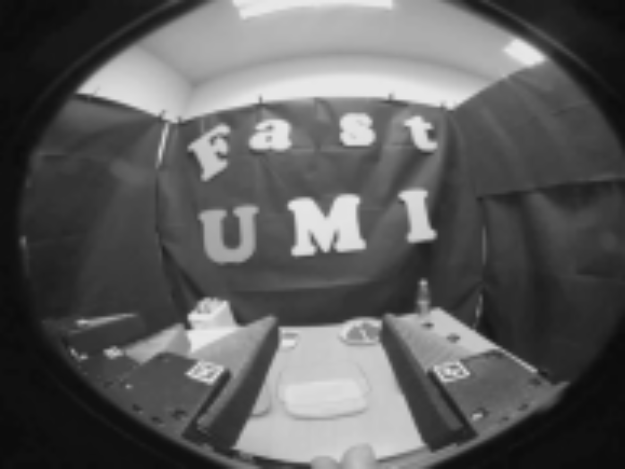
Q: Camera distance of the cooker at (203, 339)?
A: 0.458 metres
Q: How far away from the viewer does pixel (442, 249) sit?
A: 0.991 metres
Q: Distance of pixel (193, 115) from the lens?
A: 1.004 metres
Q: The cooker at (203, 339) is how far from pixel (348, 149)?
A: 1.153 metres
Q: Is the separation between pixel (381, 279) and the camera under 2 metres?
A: yes
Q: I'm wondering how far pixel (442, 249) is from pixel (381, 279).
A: 0.402 metres
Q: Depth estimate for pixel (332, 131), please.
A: 1.053 metres
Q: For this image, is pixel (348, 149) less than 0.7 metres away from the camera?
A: no
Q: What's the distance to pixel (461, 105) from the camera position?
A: 0.923 metres
